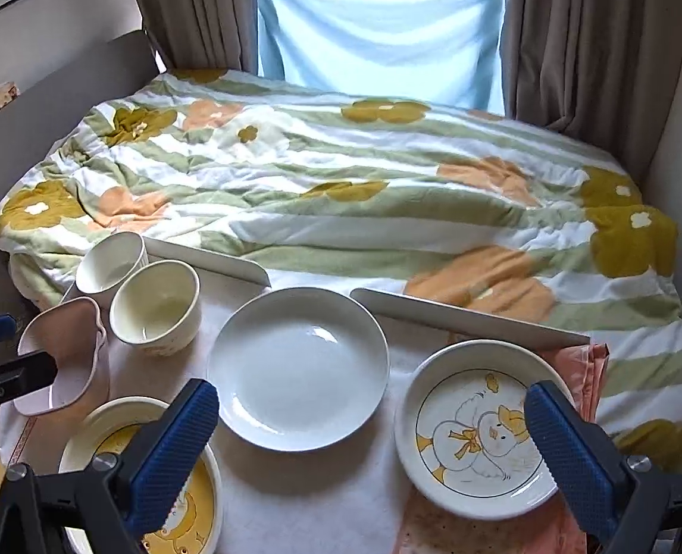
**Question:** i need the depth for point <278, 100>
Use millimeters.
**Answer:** 1219 mm.

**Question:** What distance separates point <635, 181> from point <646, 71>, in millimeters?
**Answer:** 423 mm.

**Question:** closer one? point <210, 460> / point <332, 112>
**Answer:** Point <210, 460>.

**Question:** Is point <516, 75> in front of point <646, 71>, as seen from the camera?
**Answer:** Nope.

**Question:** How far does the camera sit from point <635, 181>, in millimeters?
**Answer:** 970 mm.

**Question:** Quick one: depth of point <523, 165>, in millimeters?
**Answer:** 864 mm.

